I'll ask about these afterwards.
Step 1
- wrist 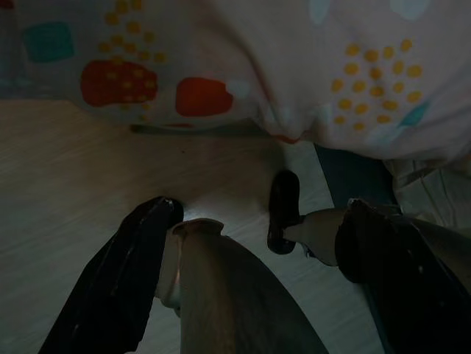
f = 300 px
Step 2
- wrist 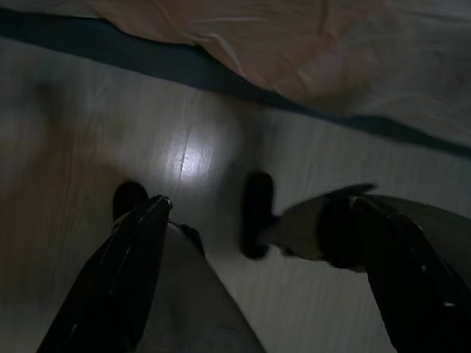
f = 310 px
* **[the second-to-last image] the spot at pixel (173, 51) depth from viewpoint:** 148 mm
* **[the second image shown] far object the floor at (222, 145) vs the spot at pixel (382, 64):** the floor at (222, 145)
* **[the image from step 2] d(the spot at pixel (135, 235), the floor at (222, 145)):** 551 mm
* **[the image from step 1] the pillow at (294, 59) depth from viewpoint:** 161 mm
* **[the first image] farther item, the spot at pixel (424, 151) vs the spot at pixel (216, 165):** the spot at pixel (216, 165)
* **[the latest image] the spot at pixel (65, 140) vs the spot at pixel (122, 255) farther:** the spot at pixel (65, 140)
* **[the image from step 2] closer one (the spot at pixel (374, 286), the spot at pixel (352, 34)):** the spot at pixel (374, 286)
